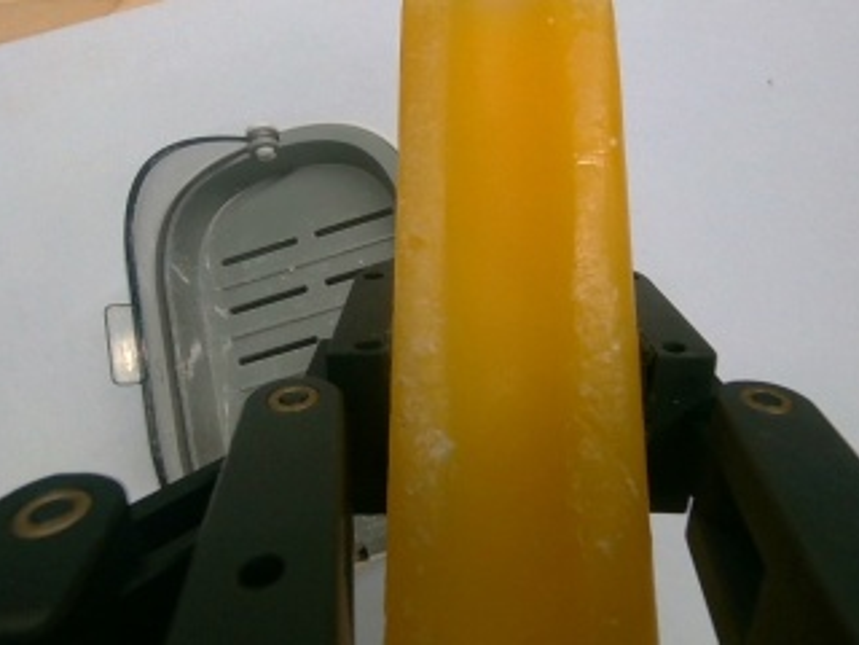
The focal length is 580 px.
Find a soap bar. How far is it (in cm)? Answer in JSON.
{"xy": [519, 546], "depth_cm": 6.9}
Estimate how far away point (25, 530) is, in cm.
5.6
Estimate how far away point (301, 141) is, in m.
0.175
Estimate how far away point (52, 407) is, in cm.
18.9
